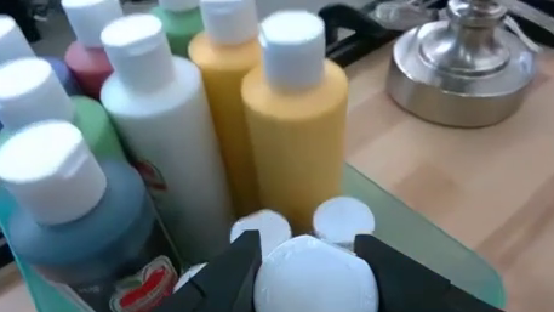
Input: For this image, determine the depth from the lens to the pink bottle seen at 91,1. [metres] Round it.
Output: 0.19 m.
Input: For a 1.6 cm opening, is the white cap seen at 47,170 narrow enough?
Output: No.
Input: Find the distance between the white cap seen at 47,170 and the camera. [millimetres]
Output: 117 mm.
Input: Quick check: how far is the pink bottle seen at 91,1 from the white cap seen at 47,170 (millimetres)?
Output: 114 mm.
